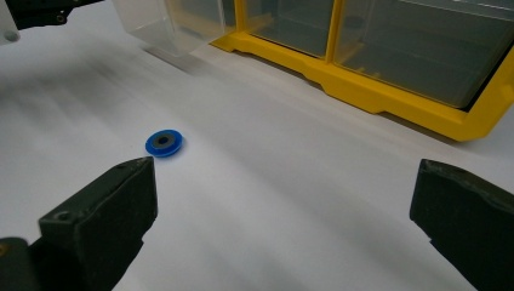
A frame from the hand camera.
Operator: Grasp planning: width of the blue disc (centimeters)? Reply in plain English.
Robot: Roughly 2.8 centimetres.
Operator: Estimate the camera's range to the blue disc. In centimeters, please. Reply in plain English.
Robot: About 20.9 centimetres.
